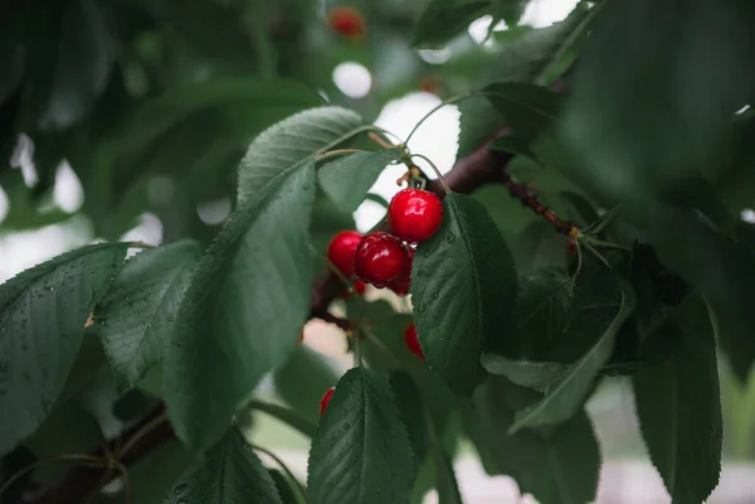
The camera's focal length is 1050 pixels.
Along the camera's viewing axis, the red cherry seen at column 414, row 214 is 15.3 in out.
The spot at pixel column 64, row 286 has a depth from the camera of 15.6 in.
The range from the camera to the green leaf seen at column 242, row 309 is 13.1 in.
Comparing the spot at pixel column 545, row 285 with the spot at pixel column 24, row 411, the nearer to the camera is the spot at pixel column 24, row 411.
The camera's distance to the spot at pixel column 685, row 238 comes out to 14.4 in.
